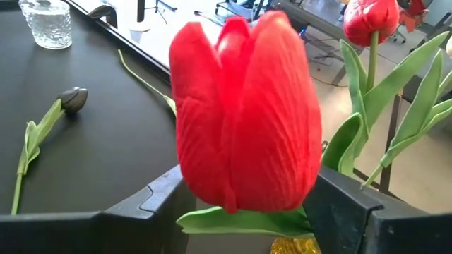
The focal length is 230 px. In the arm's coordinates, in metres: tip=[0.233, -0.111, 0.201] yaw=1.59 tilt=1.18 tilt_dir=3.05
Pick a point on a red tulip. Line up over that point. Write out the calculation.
Red tulip: pixel (244, 113)
Spot straight below the gripper: below the image
Error right in the image: about -0.019 m
Error up in the image: about -0.019 m (measured in the arm's xy plane; from this camera angle, the point appears above the landing spot)
Image right, in the arm's axes = (cos(yaw), sin(yaw)) = (cos(1.59), sin(1.59)) = (-0.019, 1.000)
Image up, in the arm's axes = (-sin(yaw), cos(yaw)) = (-1.000, -0.019)
Move = error right * image right + error up * image up = -0.019 * (-0.019, 1.000) + (-0.019) * (-1.000, -0.019) = (0.019, -0.019) m
New position = tip + move = (0.233, -0.111) + (0.019, -0.019) = (0.252, -0.130) m
Distance to move = sqrt(0.019^2 + (-0.019)^2) = 0.027 m
Lined up before the move (within 0.02 m)? 0.027 >= 0.02, so no
